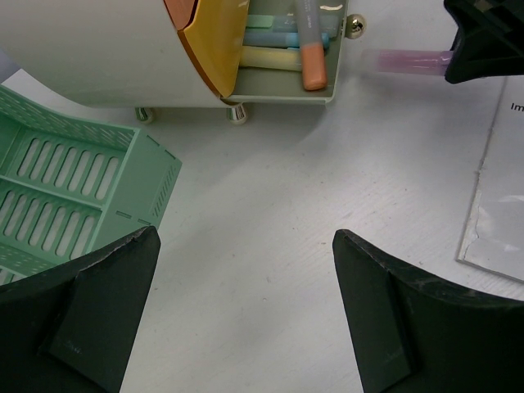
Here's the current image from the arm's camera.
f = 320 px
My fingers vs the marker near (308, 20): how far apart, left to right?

0.058 m to the right

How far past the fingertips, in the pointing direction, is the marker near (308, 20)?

approximately 0.276 m

